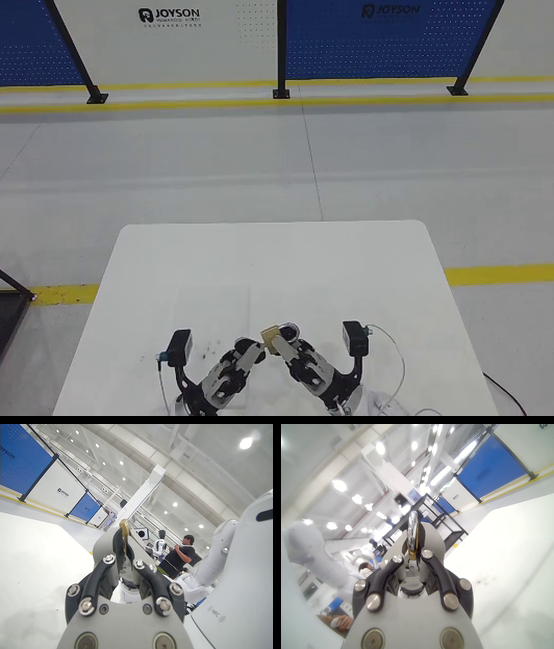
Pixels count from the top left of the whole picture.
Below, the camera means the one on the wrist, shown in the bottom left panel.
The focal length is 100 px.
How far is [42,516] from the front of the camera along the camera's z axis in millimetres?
1987

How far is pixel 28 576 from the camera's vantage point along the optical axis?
0.828 ft

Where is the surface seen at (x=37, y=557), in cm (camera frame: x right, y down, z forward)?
(-31.1, 6.8, 33.0)

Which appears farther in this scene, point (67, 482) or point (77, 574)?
point (67, 482)

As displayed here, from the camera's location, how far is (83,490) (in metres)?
3.136

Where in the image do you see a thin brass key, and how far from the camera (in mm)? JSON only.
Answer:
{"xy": [124, 525], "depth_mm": 138}

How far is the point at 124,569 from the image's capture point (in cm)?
20.1

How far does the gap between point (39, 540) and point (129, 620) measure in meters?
0.514

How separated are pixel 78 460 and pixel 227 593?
7911mm

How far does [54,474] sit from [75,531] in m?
1.384

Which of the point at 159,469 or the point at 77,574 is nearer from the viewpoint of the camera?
the point at 77,574

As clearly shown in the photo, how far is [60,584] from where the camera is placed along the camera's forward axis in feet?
1.014

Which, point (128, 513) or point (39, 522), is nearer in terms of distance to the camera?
point (39, 522)

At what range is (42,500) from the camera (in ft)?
7.476

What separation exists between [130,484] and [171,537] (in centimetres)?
393.5

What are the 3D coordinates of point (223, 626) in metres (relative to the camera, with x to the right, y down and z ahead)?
(0.152, 0.143, 0.145)

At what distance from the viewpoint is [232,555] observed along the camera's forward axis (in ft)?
0.757

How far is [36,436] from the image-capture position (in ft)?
4.525
